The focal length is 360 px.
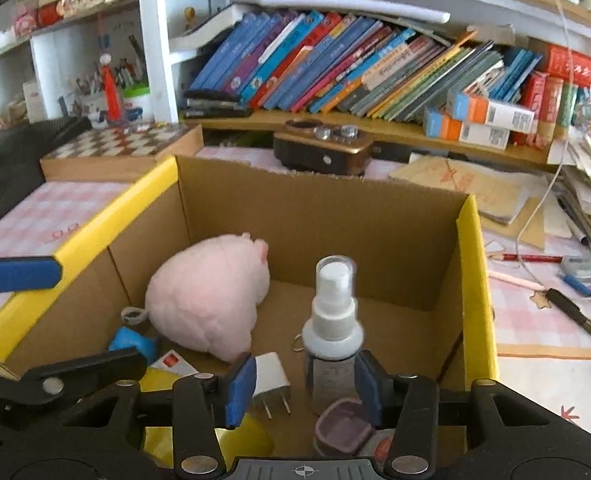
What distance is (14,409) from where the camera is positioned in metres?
0.070

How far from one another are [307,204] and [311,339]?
0.120 meters

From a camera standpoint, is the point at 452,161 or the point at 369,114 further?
the point at 369,114

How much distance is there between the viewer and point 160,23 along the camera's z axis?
0.496 m

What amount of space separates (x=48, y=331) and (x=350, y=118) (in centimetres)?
56.7

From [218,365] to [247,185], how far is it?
138 millimetres

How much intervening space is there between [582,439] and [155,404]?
10.1 centimetres

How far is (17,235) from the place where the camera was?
0.417 meters

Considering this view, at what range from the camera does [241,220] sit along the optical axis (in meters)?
0.297

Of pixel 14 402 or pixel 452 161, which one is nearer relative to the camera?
pixel 14 402

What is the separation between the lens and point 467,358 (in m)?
0.141

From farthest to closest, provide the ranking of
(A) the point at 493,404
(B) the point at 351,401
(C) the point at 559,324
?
(C) the point at 559,324 > (B) the point at 351,401 > (A) the point at 493,404

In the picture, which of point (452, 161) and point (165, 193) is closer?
point (165, 193)

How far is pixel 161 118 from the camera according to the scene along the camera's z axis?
1.980ft

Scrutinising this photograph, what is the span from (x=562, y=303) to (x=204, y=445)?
0.367 metres

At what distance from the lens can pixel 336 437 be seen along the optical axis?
0.576 ft

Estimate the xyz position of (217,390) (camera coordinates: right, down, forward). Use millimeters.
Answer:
(-22, 41, 91)

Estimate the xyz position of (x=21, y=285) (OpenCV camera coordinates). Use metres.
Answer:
(-0.149, 0.020, 0.151)

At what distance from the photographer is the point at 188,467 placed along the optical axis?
52 millimetres

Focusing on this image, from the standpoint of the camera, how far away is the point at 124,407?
0.232 feet

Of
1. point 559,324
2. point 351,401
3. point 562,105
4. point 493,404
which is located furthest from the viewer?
point 562,105

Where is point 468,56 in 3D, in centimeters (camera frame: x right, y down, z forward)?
(28.6, -31.8, 49.9)

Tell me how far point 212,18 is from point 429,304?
55.8cm
